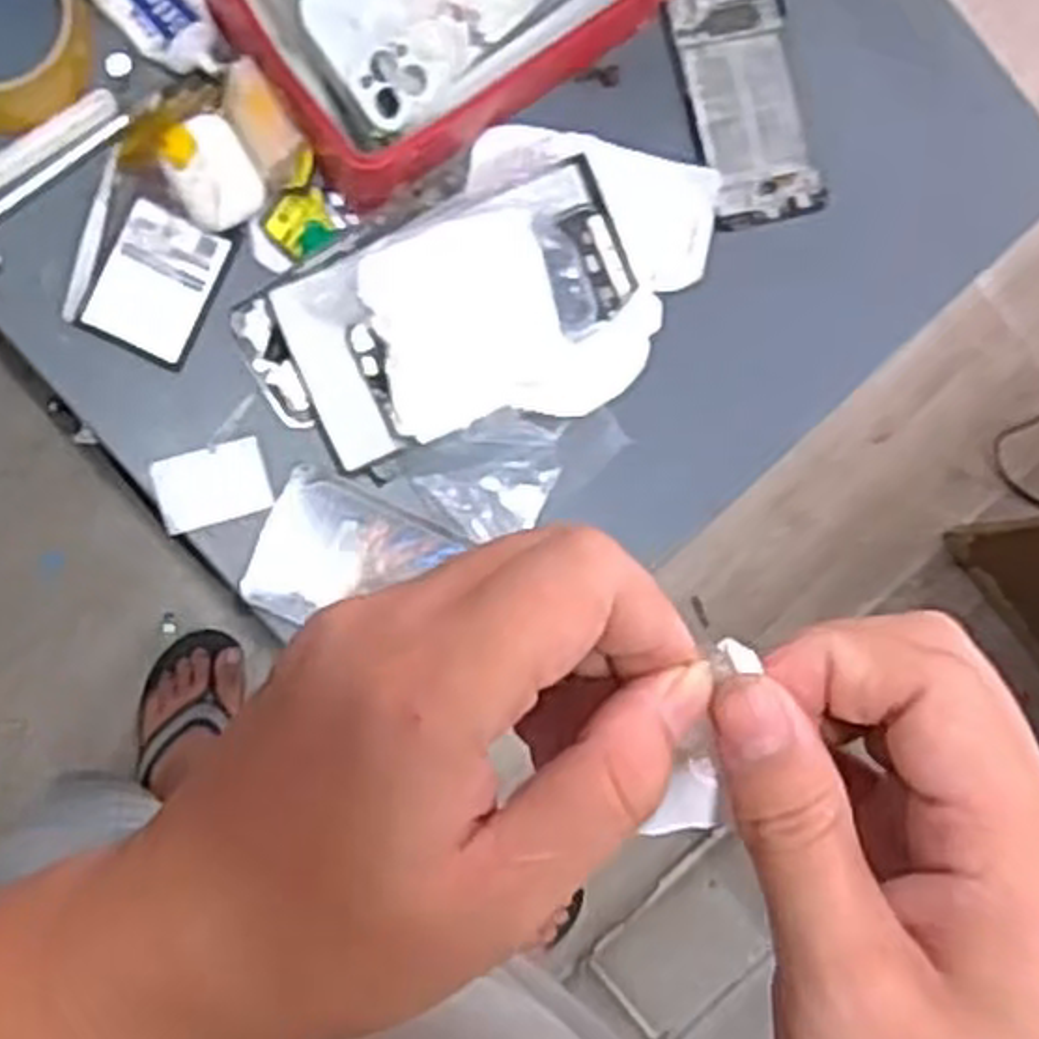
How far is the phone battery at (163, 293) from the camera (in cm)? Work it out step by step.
Edges: (187, 221), (124, 347)
Physical size ≈ 7.7 cm
Size in the image = √((187 − 124)² + (347 − 221)²) = 141 px
Focal length ≈ 1280 px
Distance from the camera = focal length × physical size / size in the image = 1280 × 7.7 / 141 = 69.9 cm
